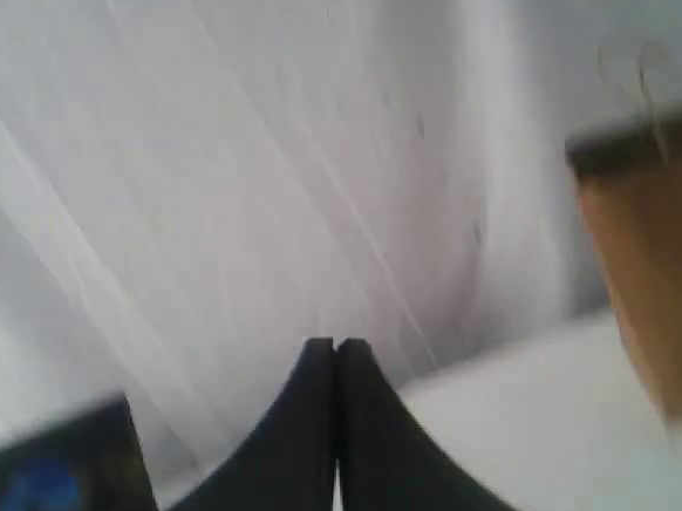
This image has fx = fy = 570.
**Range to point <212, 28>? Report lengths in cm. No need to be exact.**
51 cm

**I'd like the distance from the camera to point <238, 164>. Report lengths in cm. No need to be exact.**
56 cm

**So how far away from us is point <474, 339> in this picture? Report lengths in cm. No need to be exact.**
63 cm

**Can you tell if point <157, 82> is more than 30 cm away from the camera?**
yes

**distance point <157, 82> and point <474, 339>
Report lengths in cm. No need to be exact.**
42 cm

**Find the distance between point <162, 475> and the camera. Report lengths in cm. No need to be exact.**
70 cm

